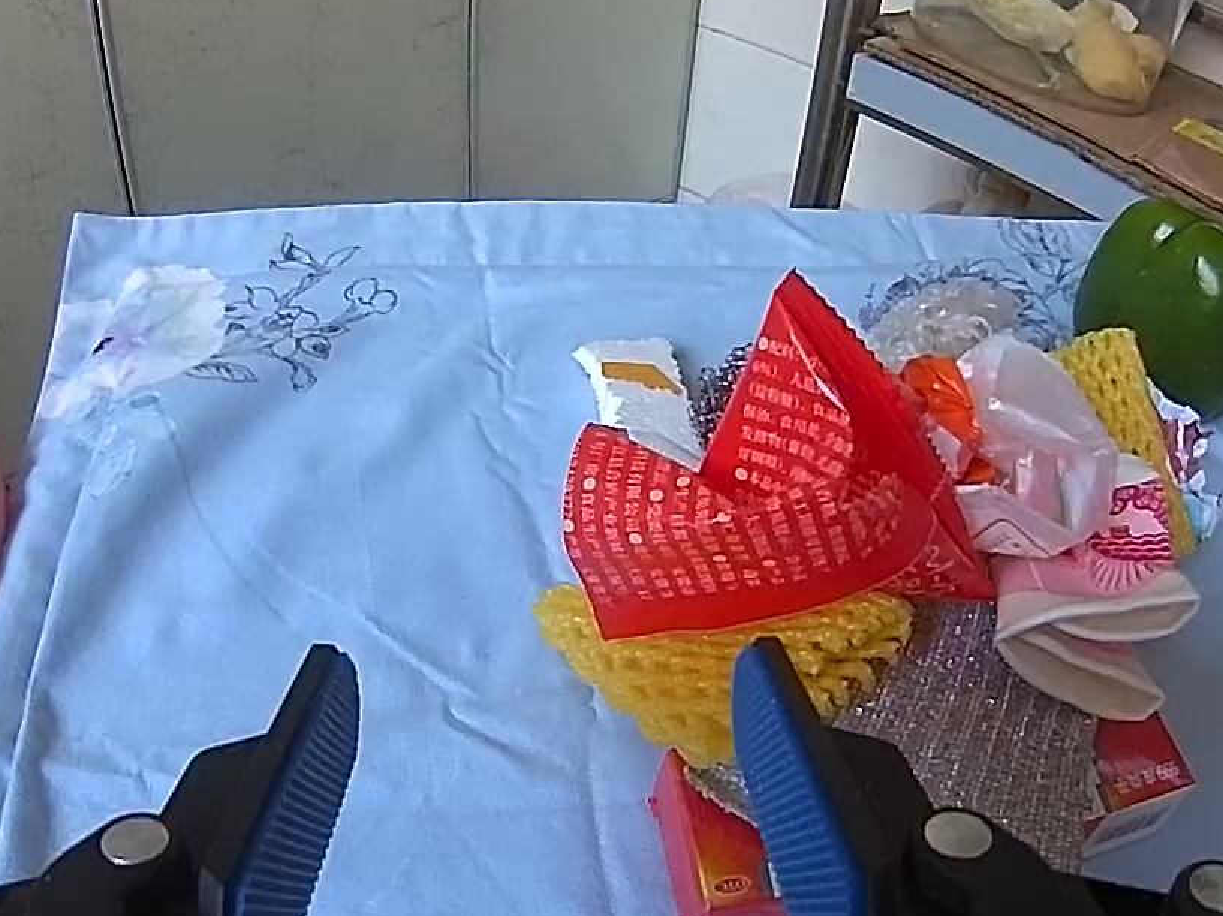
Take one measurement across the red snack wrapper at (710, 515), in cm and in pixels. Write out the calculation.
Physical size ≈ 7.6 cm
Edges: (579, 574), (919, 423)
Apparent size = √((919 - 579)² + (574 - 423)²) = 372 px
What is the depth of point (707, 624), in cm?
18.6
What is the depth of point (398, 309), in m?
0.347
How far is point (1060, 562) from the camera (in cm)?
20.0
